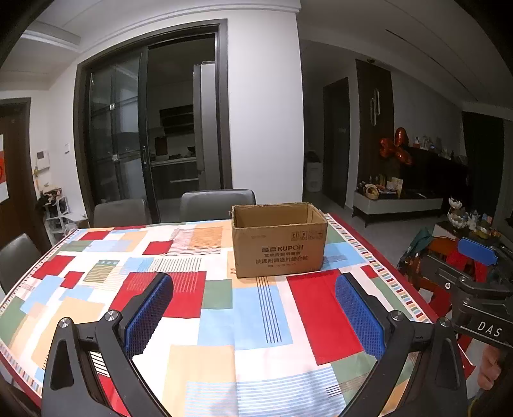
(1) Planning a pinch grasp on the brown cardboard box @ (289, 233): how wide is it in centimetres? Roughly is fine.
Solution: about 23 cm
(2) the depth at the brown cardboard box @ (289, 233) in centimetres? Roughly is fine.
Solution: about 45 cm
